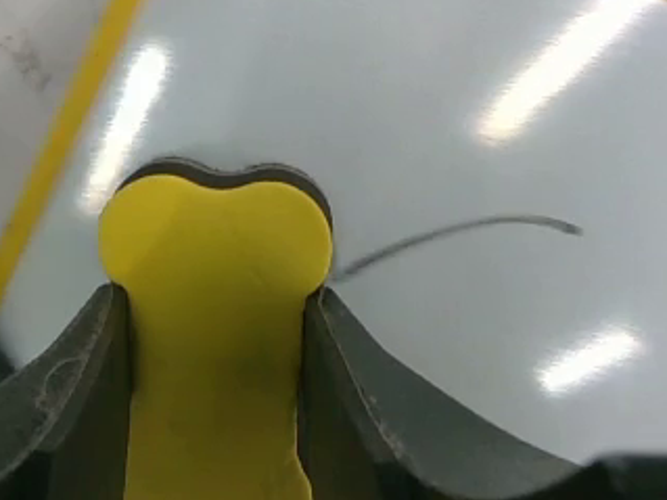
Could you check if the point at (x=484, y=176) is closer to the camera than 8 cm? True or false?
false

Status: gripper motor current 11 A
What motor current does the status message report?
11 A

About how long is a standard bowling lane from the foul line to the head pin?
A standard bowling lane is about 18 metres (60 feet) from the foul line to the head pin.

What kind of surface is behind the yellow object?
A glossy, pale whiteboard-like surface

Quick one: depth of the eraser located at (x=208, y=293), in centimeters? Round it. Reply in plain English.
Depth: 14 cm.

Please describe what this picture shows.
A gripper holds a yellow object with a dark layer beneath it against a shiny pale surface that has a curved dark line on it.

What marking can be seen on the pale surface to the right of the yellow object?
There is a thin, dark, curved line on the surface.

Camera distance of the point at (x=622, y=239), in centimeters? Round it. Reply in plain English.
Approximately 15 cm.

